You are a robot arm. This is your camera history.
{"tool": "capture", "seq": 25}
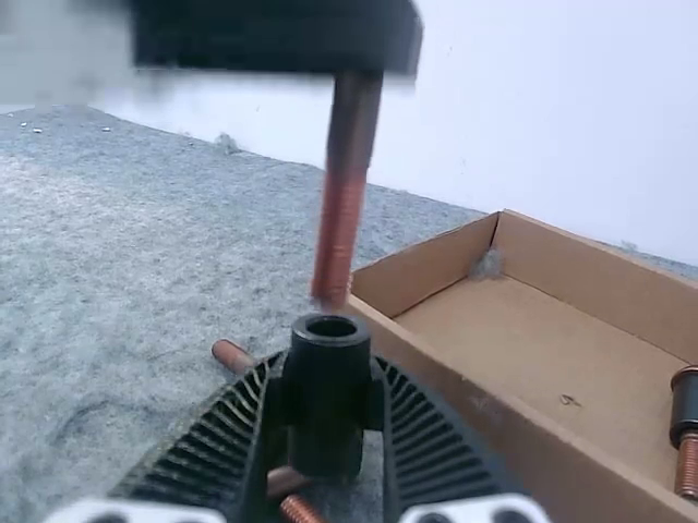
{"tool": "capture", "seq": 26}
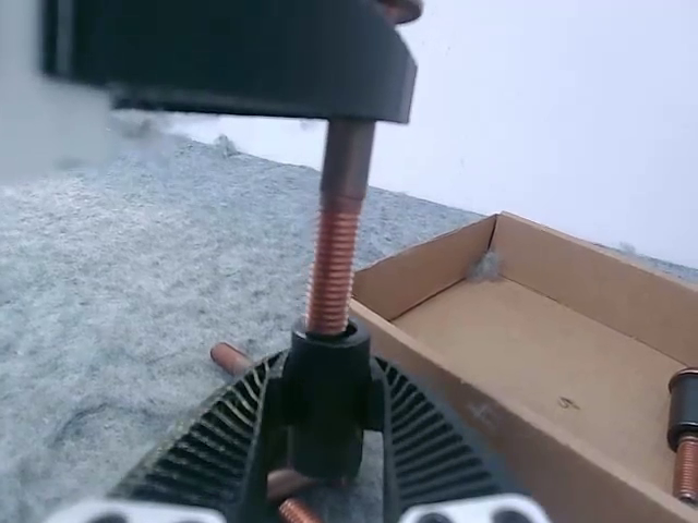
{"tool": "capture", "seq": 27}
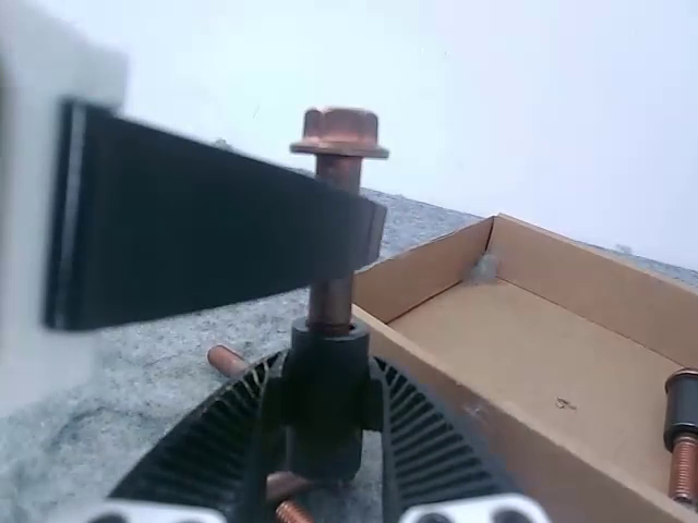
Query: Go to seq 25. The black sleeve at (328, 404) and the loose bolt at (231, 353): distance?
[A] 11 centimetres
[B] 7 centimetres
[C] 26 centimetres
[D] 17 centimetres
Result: A
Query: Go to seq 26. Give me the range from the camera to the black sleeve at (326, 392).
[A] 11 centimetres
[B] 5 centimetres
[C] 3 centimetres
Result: A
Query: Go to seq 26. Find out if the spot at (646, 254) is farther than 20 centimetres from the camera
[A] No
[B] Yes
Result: B
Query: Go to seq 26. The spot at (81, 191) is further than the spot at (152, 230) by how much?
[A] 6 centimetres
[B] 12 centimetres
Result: A
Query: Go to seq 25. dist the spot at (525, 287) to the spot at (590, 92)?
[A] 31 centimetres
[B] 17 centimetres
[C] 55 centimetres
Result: B
